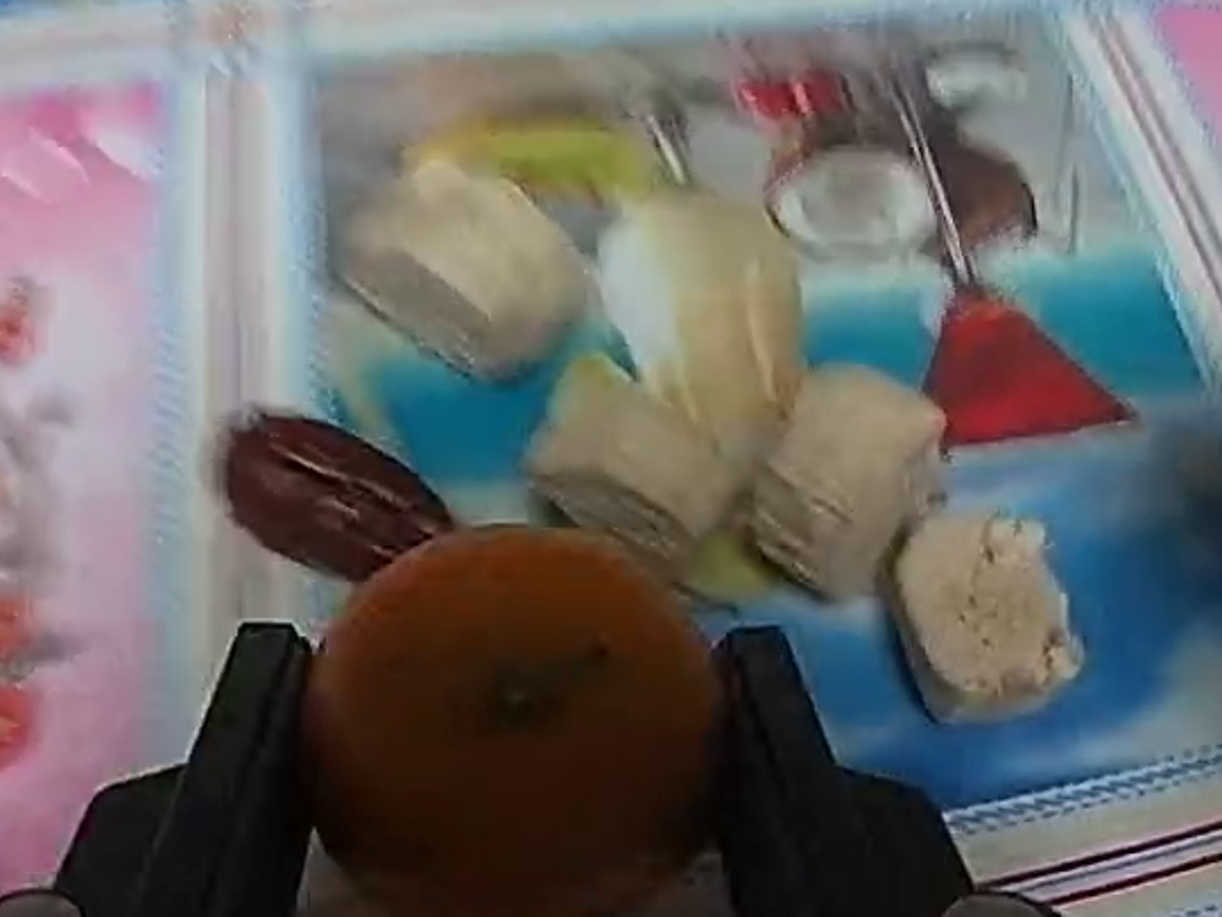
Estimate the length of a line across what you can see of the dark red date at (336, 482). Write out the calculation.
True size ≈ 1.7 cm
Edges: (291, 562), (361, 440)
Size in the image = sqrt((361 - 291)^2 + (562 - 440)^2) = 141 px
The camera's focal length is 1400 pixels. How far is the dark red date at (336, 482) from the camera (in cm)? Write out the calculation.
Depth = focal length * true size / size in the image = 1400 * 1.7 / 141 = 16.9 cm
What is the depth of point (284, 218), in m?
0.203
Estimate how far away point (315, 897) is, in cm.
14.5
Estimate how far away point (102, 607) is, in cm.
16.8
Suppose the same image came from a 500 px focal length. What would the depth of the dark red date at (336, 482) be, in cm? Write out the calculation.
Depth = focal length * true size / size in the image = 500 * 1.7 / 141 = 6.0 cm
